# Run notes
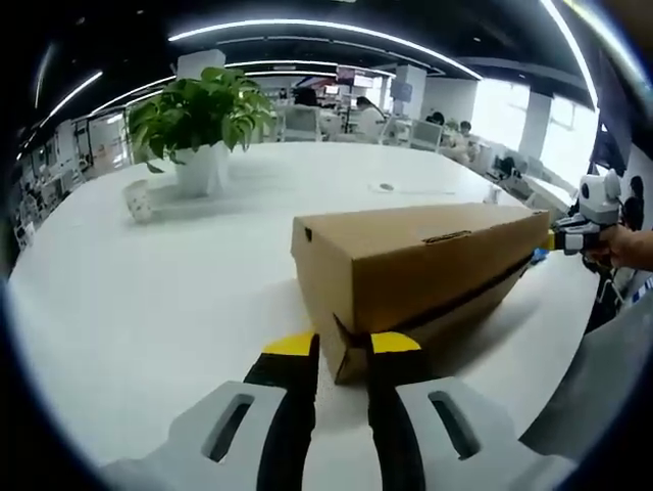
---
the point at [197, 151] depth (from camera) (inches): 14.7
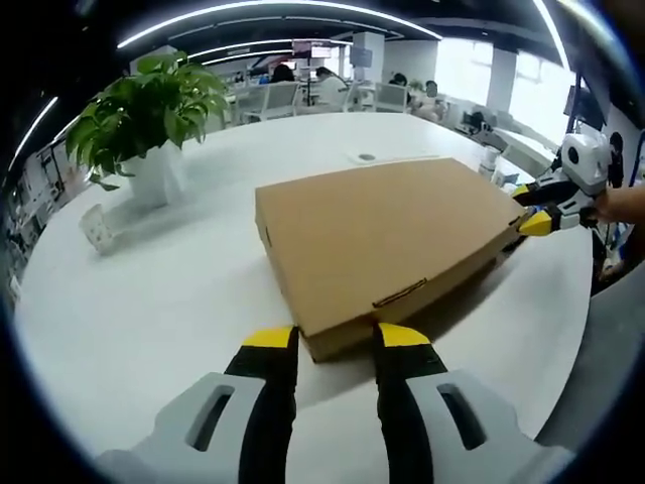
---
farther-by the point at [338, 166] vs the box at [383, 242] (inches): 11.7
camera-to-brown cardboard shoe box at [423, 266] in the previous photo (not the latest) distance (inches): 4.1
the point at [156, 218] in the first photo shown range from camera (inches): 14.2
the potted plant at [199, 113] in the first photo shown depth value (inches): 12.2
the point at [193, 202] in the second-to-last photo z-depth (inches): 16.6
